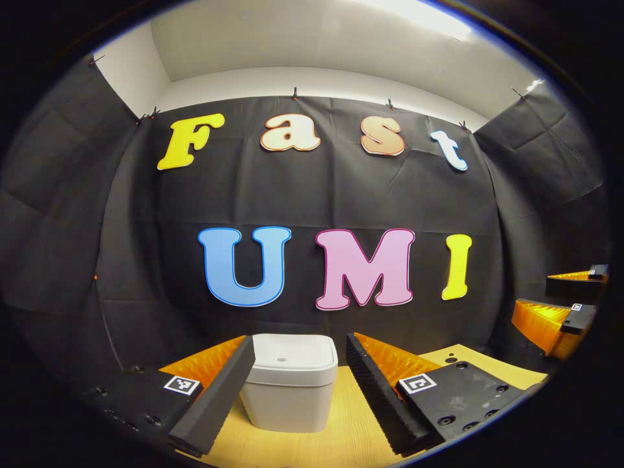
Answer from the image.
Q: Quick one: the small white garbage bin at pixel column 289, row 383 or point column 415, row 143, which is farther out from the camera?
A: point column 415, row 143
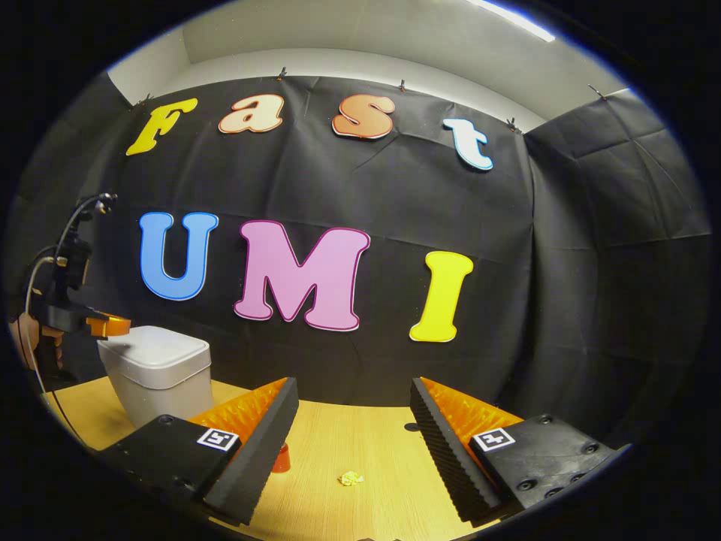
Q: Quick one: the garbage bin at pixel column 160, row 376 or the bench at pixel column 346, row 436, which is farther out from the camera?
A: bench
